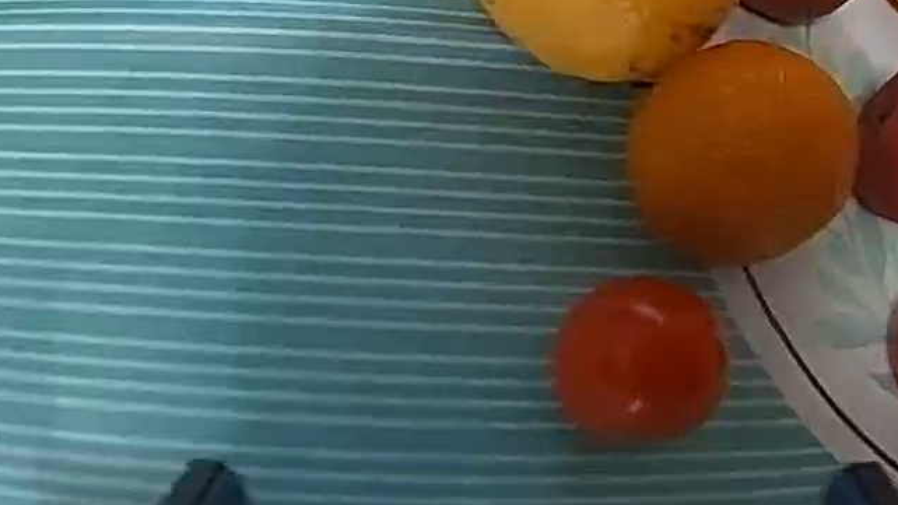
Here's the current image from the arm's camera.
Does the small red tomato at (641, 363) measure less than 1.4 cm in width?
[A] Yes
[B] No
[B]
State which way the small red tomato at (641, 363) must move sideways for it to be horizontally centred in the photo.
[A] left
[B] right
[A]
